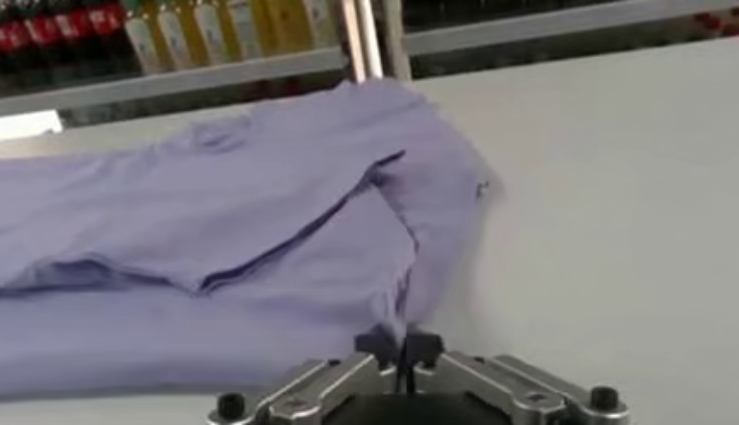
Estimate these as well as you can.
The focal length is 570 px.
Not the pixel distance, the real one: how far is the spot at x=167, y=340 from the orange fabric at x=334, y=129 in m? no orange fabric in this image
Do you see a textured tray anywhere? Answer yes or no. no
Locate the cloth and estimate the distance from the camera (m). x=175, y=244, 0.338 metres
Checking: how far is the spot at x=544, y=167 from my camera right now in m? approx. 0.350 metres
